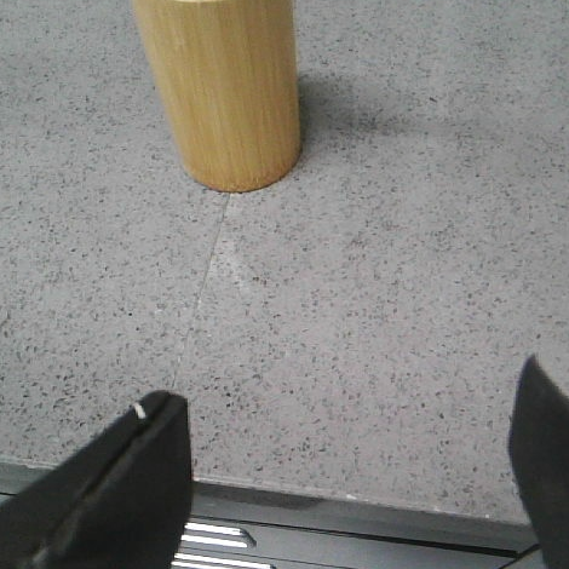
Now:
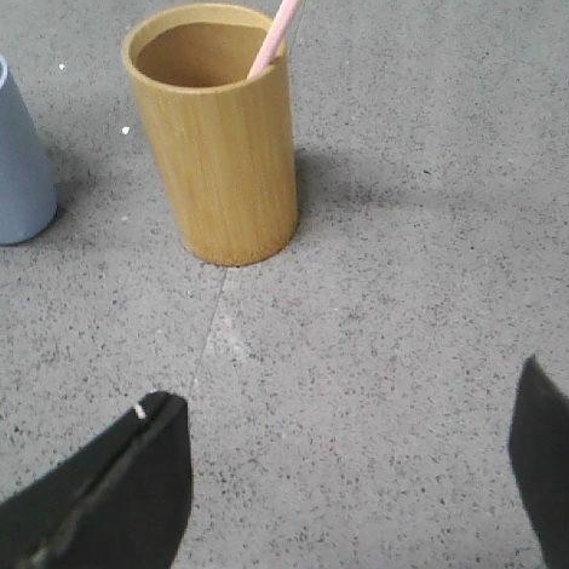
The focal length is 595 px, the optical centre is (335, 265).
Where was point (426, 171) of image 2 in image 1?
[432, 98]
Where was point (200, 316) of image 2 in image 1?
[202, 240]
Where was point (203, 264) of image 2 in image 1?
[205, 190]
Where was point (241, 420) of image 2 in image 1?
[245, 339]
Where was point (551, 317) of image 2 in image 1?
[554, 243]
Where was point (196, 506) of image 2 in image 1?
[201, 419]
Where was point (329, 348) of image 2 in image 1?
[332, 272]
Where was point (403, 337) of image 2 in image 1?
[406, 262]
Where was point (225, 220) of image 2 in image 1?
[227, 142]
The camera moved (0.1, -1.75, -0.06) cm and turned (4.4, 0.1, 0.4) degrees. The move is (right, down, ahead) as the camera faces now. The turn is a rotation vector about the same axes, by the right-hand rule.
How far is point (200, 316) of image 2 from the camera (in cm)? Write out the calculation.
Same point in image 1: (202, 240)
Lens distortion: small
Without the rotation = (202, 240) rotated by (-4.4, -0.1, -0.4) degrees = (201, 287)
Disparity in y = 287 − 316 = -29 px
Pixels from centre = 287 − 265 = 22 px
Depth = (focal length × move down − pixels from centre × move ahead) ÷ disparity = (595 × (-1.75) − 22 × (-0.06)) ÷ (-29) = (-1041.25 − (-1.32)) ÷ (-29) = -1039.93 ÷ (-29) = 35.9 cm
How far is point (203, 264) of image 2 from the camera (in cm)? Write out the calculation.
Same point in image 1: (205, 190)
Lens distortion: small
Without the rotation = (205, 190) rotated by (-4.4, -0.1, -0.4) degrees = (204, 237)
Disparity in y = 237 − 264 = -27 px
Pixels from centre = 237 − 265 = -28 px
Depth = (focal length × move down − pixels from centre × move ahead) ÷ disparity = (595 × (-1.75) − (-28) × (-0.06)) ÷ (-27) = (-1041.25 − 1.68) ÷ (-27) = -1042.93 ÷ (-27) = 38.6 cm
